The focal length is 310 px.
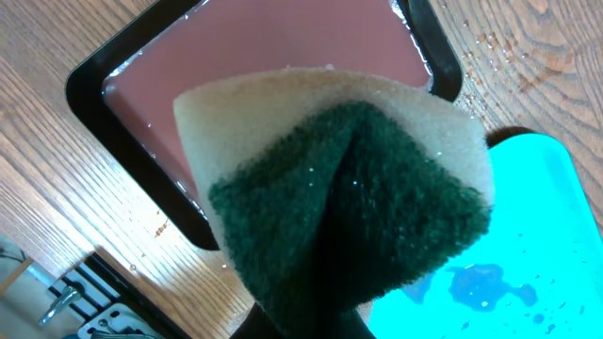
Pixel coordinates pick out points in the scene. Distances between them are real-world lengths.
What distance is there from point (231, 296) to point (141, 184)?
16.6 centimetres

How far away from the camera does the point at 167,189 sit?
282 mm

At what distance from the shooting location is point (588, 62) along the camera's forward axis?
27.3 centimetres

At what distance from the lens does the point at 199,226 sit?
291 mm

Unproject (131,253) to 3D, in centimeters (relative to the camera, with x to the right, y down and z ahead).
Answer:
(-18.1, 8.9, 32.3)

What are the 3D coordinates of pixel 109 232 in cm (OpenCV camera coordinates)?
(-19.9, 6.4, 31.4)

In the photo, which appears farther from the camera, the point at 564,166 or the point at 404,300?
the point at 404,300

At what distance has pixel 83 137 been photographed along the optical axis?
0.929 ft

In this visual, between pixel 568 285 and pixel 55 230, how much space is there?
0.563 meters

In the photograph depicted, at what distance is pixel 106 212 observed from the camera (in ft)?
1.008

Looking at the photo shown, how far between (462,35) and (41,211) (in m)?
0.433

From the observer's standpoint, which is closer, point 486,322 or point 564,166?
point 564,166

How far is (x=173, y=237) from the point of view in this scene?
0.318 meters

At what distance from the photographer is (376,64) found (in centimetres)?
26.4

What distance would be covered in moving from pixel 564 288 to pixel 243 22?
444mm

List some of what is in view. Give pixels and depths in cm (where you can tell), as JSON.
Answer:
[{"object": "folded sponge", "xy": [349, 188]}, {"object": "red tray", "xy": [272, 47], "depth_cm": 25.9}, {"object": "wet turquoise tray", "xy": [546, 217], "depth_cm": 31.8}]

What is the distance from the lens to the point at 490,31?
26.3 cm

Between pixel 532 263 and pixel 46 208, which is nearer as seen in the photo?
pixel 46 208
